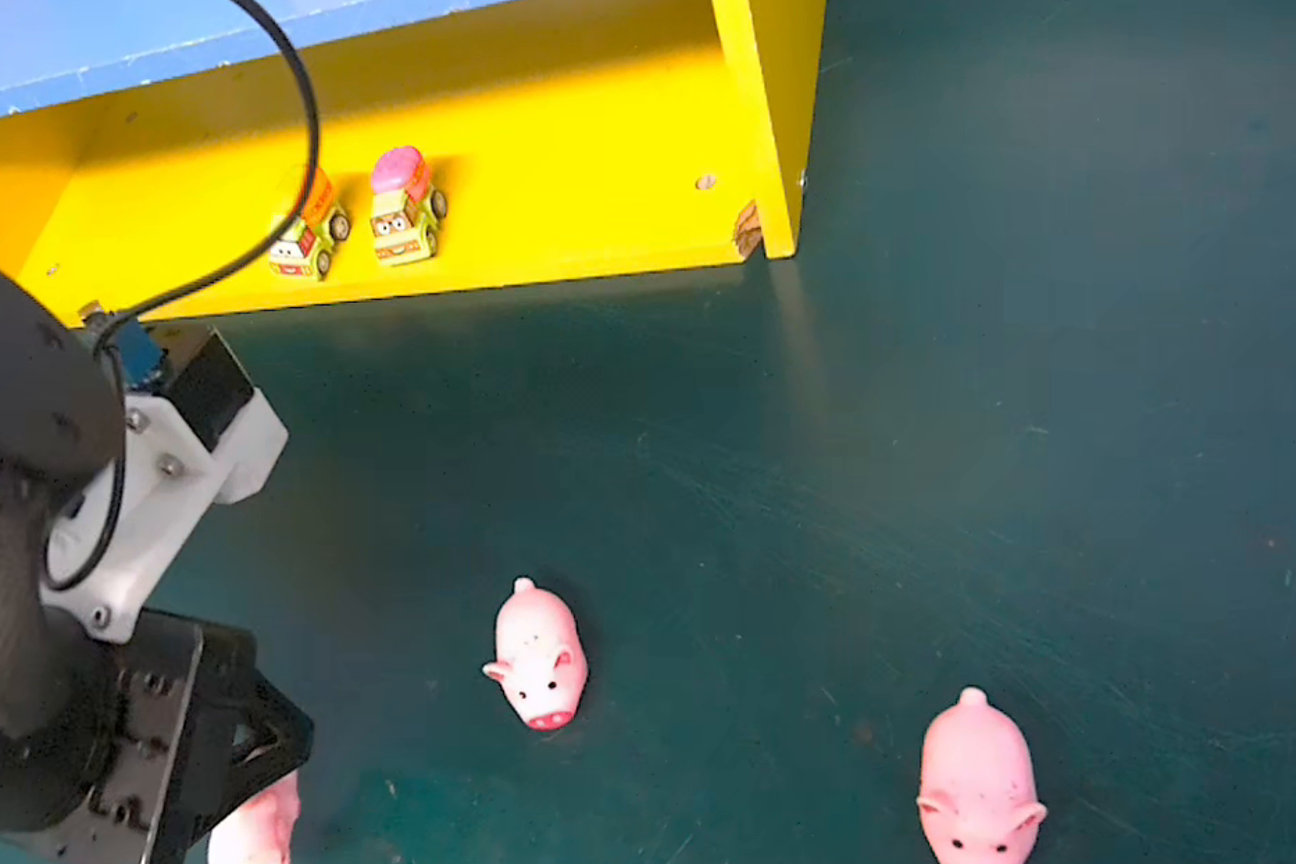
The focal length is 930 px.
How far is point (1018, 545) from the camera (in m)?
0.322
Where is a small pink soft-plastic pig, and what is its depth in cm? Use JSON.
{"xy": [981, 817], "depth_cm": 26.7}
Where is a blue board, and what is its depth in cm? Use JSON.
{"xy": [82, 29], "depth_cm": 43.1}
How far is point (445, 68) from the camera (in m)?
0.552
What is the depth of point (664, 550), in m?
0.369
